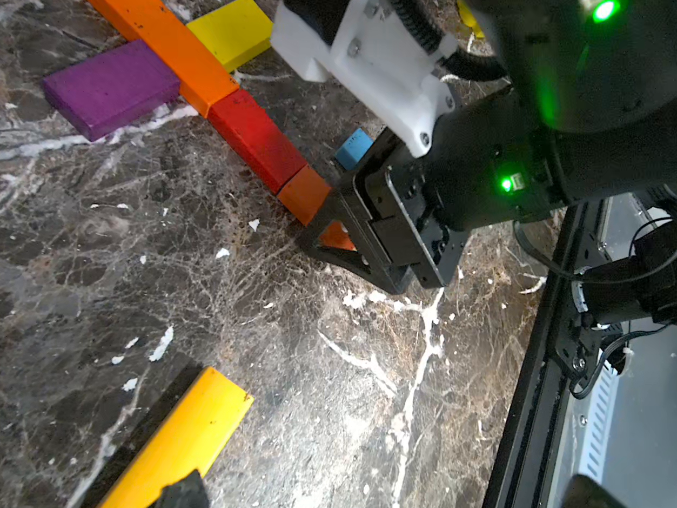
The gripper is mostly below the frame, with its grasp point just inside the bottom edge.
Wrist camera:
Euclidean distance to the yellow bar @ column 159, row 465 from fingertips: 12.4 cm
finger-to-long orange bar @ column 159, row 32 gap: 26.3 cm
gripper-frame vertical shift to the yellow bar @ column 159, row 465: down: 5.5 cm
